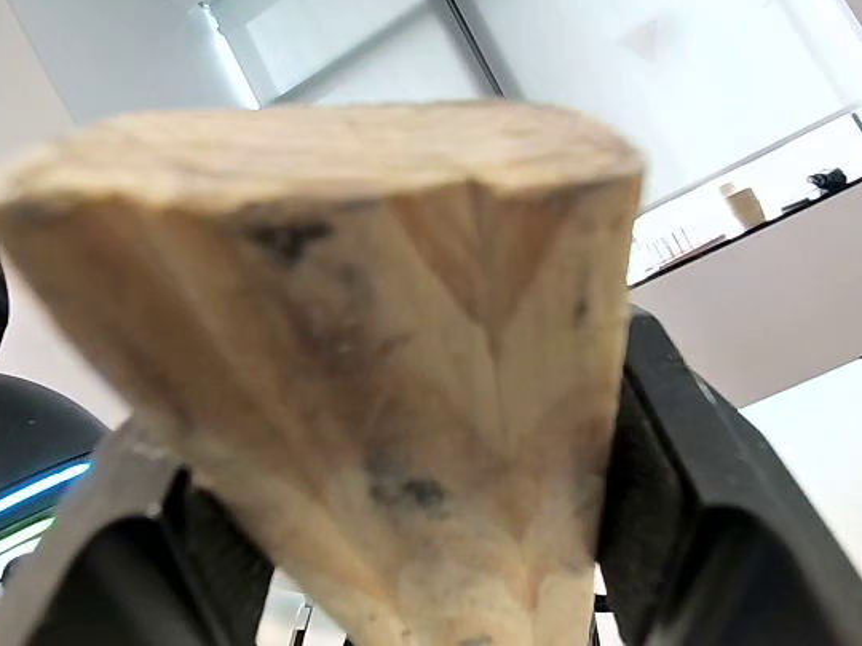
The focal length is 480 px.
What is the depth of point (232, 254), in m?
0.044
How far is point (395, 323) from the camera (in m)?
0.048
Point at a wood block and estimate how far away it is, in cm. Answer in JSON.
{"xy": [334, 295], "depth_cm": 4.7}
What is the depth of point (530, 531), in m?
0.061
